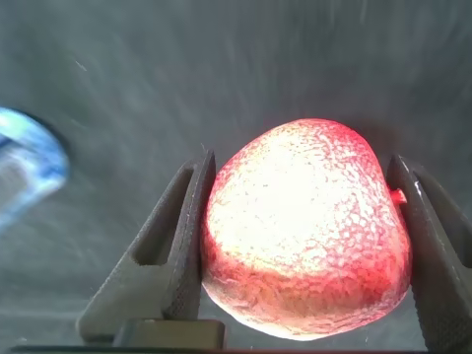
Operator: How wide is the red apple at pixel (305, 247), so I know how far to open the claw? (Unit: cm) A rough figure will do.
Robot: ~6 centimeters
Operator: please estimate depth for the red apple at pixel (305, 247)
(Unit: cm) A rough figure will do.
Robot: ~8 centimeters
